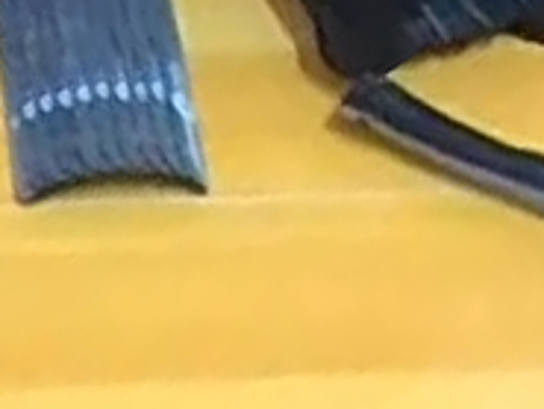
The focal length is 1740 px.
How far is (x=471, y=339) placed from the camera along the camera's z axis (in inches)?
24.87

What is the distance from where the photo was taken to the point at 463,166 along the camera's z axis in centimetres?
64.1

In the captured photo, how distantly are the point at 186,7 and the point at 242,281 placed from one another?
145 mm

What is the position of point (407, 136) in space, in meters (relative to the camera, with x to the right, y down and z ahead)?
(0.049, -0.025, 0.645)

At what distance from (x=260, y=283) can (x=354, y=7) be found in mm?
123

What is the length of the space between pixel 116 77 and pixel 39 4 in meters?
0.058

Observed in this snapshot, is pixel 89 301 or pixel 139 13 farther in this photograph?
pixel 139 13

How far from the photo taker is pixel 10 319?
59.5 cm

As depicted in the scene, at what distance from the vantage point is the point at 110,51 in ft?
2.187

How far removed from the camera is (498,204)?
2.094 ft

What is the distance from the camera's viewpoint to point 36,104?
0.649m

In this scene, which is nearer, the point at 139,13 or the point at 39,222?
the point at 39,222

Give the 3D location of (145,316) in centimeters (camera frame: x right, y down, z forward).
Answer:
(-4.4, 3.9, 61.1)

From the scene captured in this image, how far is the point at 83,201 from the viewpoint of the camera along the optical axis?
62.9cm

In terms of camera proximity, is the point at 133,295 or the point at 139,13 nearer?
the point at 133,295

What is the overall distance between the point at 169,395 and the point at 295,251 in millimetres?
75

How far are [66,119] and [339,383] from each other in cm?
14.0

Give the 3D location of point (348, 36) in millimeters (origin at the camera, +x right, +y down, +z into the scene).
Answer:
(29, -65, 681)

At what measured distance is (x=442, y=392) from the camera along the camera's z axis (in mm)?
610

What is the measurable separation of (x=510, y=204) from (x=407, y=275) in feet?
0.150

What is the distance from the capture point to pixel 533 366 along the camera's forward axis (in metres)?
0.630
